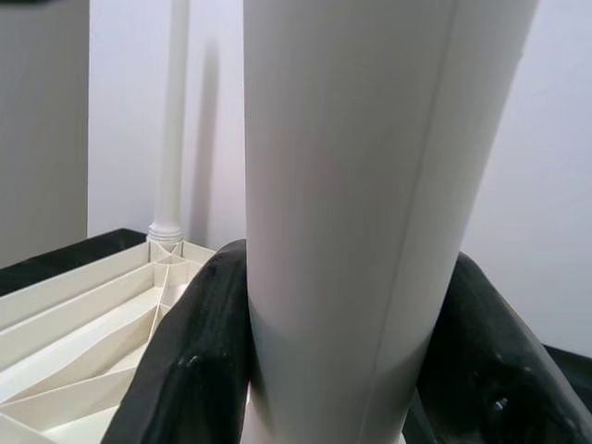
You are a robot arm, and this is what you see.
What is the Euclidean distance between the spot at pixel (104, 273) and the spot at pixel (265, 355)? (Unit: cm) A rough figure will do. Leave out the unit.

50

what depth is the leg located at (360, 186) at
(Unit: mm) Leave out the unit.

54

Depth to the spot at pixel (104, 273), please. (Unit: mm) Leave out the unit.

497

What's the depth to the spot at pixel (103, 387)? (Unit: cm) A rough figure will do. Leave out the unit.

31

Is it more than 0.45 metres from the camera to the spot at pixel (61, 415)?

No.

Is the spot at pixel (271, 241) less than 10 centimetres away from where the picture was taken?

Yes.

